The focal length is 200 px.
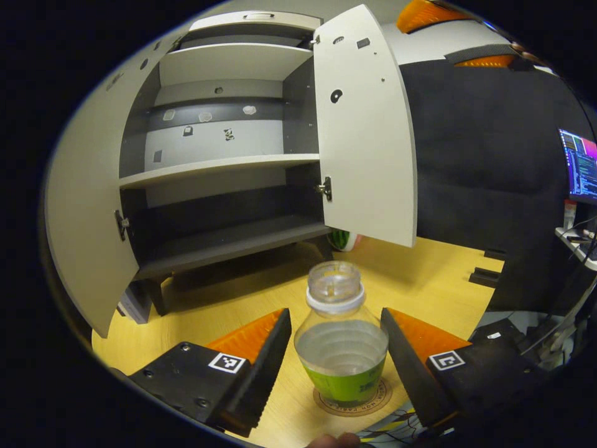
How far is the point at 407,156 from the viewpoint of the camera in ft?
0.81

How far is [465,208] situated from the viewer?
0.88 metres

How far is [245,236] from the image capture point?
0.48m

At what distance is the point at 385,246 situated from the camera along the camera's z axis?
600 mm

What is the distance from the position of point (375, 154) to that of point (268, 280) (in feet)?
1.39

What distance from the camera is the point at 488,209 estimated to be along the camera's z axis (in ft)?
2.75

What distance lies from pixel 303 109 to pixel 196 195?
433 mm

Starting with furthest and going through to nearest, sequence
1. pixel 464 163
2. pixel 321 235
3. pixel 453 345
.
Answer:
pixel 464 163 > pixel 321 235 > pixel 453 345

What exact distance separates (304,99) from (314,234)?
1.504 feet

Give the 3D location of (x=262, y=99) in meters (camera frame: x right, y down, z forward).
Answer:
(-0.159, -0.521, 0.603)

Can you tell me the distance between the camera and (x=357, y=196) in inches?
14.44

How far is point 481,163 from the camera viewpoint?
33.17 inches

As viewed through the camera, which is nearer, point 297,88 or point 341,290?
point 341,290

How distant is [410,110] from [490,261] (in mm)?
960

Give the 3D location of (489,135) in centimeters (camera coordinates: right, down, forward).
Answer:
(120.3, -69.4, 71.5)

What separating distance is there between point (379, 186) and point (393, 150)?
0.08 metres

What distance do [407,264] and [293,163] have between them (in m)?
0.43

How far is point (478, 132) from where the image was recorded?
77.8 cm

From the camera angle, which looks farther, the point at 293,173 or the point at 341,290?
the point at 293,173

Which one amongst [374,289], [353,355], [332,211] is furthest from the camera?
[332,211]

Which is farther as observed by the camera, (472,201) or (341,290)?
(472,201)

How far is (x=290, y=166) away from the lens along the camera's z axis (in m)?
0.59

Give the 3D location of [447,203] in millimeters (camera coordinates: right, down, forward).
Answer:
(814, -139, 870)
